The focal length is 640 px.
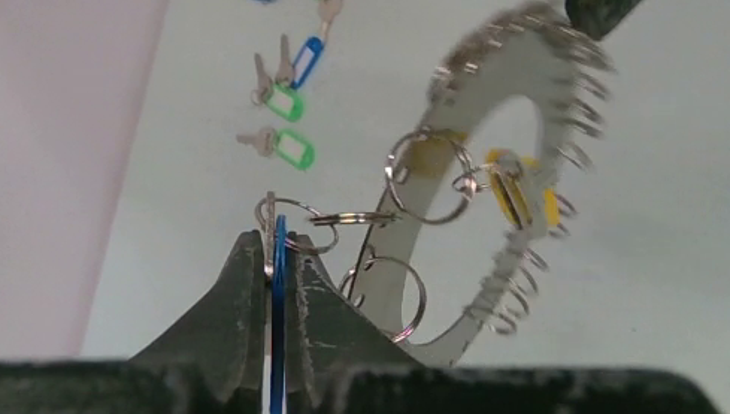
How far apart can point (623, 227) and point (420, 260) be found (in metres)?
0.131

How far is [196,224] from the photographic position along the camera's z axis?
609 millimetres

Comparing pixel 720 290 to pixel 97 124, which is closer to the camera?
pixel 720 290

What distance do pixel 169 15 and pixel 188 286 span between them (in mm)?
307

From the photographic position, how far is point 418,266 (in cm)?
44.4

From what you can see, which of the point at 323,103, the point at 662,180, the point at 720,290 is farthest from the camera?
the point at 323,103

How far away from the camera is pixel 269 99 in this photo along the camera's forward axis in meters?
0.561

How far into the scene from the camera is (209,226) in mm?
596

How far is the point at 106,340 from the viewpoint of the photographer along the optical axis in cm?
68.6

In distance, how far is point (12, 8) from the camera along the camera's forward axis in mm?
581

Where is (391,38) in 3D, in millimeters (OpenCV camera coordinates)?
(19, -127, 484)

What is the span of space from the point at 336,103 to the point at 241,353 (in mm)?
444

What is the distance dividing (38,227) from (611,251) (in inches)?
22.11

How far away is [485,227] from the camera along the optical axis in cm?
41.7

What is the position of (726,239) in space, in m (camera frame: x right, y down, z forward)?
(0.174, 0.015, 0.336)

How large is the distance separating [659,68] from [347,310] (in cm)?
32.3

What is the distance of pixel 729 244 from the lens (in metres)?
0.335

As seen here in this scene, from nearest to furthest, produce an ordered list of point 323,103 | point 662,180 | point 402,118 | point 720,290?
1. point 720,290
2. point 662,180
3. point 402,118
4. point 323,103

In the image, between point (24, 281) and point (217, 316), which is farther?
point (24, 281)

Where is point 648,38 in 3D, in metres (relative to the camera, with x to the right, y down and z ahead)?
(0.155, -0.094, 0.368)

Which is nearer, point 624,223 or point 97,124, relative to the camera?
point 624,223

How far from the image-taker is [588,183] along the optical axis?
14.95 inches

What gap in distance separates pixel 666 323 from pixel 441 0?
25.2cm
